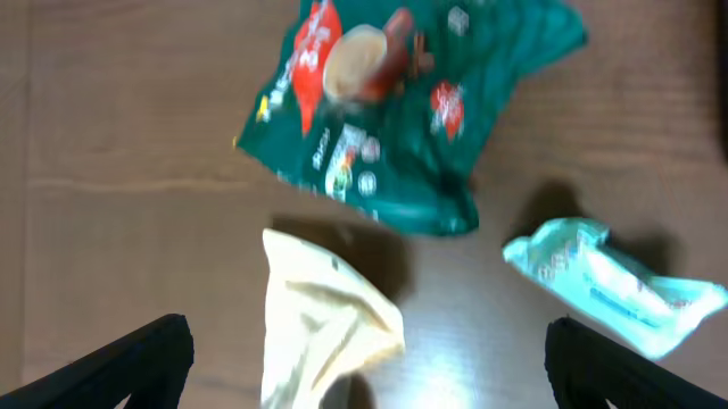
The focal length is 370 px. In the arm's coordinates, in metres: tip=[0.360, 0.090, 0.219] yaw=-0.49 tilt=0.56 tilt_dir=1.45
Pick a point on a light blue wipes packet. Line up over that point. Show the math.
Light blue wipes packet: pixel (653, 307)
Where the gripper would land: (423, 260)
Error right in the picture ≈ 0.151 m
Error up in the picture ≈ -0.022 m
Picture right, in the arm's axes = (cos(yaw), sin(yaw)) = (cos(-0.49), sin(-0.49)) = (0.882, -0.471)
Picture up, in the arm's axes = (-sin(yaw), cos(yaw)) = (0.471, 0.882)
Move = error right × picture right + error up × picture up = 0.151 × (0.882, -0.471) + (-0.022) × (0.471, 0.882) = (0.123, -0.091) m
Target = tip + move = (0.360, 0.090) + (0.123, -0.091) = (0.483, -0.001) m
Length of the move = √(0.123² + (-0.091)²) = 0.153 m
Lined up to begin with (within 0.02 m)? 0.153 ≥ 0.02, so no
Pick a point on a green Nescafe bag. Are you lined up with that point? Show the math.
Green Nescafe bag: pixel (380, 102)
Where the gripper would land: (423, 260)
Error right in the picture ≈ -0.021 m
Error up in the picture ≈ 0.110 m
Picture right, in the arm's axes = (cos(yaw), sin(yaw)) = (cos(-0.49), sin(-0.49)) = (0.882, -0.471)
Picture up, in the arm's axes = (-sin(yaw), cos(yaw)) = (0.471, 0.882)
Move = error right × picture right + error up × picture up = -0.021 × (0.882, -0.471) + 0.110 × (0.471, 0.882) = (0.033, 0.107) m
Target = tip + move = (0.360, 0.090) + (0.033, 0.107) = (0.393, 0.197) m
Length of the move = √(0.033² + 0.107²) = 0.112 m
Lined up (within 0.02 m)? 0.112 ≥ 0.02, so no
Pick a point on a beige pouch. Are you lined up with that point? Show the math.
Beige pouch: pixel (334, 331)
Where the gripper would land: (423, 260)
Error right in the picture ≈ -0.065 m
Error up in the picture ≈ -0.053 m
Picture right, in the arm's axes = (cos(yaw), sin(yaw)) = (cos(-0.49), sin(-0.49)) = (0.882, -0.471)
Picture up, in the arm's axes = (-sin(yaw), cos(yaw)) = (0.471, 0.882)
Move = error right × picture right + error up × picture up = -0.065 × (0.882, -0.471) + (-0.053) × (0.471, 0.882) = (-0.082, -0.016) m
Target = tip + move = (0.360, 0.090) + (-0.082, -0.016) = (0.278, 0.074) m
Length of the move = √((-0.082)² + (-0.016)²) = 0.084 m
Lined up (within 0.02 m)? 0.084 ≥ 0.02, so no
